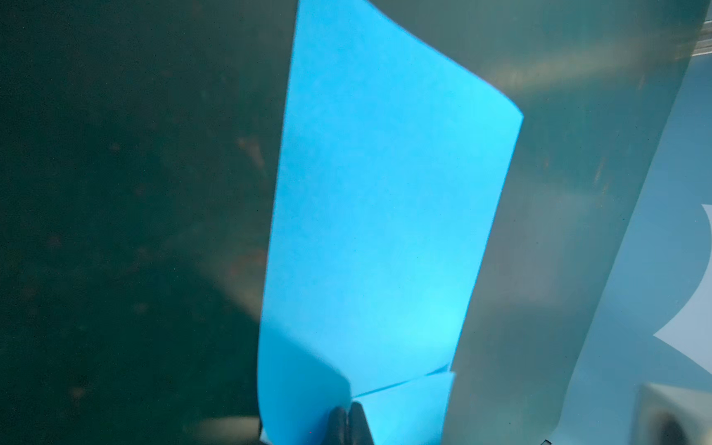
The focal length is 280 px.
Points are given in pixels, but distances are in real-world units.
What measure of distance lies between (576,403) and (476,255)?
578 mm

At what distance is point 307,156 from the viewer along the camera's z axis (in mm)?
65

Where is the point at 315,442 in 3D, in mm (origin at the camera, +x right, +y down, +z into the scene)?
(-13, 66, 84)

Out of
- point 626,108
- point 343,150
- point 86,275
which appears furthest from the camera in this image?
point 626,108

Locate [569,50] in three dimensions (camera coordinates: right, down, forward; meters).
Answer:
(0.110, -0.082, 0.155)

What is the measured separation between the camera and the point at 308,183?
66mm

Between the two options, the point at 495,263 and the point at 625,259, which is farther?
the point at 625,259

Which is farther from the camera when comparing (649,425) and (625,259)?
(625,259)

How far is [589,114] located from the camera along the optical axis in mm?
202

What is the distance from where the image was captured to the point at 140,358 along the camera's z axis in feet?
0.16

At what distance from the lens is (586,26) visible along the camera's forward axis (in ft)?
0.54

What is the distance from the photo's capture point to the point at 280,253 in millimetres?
65

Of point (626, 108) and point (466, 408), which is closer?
point (466, 408)

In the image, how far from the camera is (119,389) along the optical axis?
4.8cm

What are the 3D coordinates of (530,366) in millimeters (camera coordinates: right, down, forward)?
(165, 127, 258)

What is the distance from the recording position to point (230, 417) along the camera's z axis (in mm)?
64

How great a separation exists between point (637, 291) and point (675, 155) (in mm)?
221

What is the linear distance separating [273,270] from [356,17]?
5.8cm

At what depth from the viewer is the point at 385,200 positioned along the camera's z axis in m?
0.08

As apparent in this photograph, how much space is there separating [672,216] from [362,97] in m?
0.66

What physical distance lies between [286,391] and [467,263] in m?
0.09

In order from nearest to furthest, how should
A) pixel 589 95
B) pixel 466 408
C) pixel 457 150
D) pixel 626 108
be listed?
1. pixel 457 150
2. pixel 466 408
3. pixel 589 95
4. pixel 626 108

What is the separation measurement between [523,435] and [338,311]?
0.37 meters
